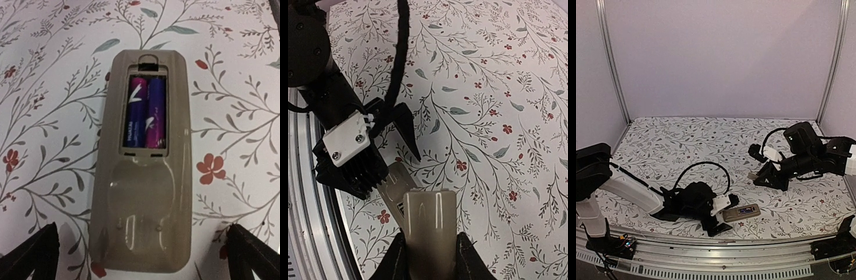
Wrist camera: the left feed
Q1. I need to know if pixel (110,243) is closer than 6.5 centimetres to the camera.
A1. no

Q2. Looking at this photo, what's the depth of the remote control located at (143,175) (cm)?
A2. 9.0

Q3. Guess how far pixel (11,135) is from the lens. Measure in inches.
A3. 5.0

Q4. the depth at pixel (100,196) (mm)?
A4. 90

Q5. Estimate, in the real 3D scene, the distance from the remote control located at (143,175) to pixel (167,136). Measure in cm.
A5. 2.3

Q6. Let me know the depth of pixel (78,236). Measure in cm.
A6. 10.0

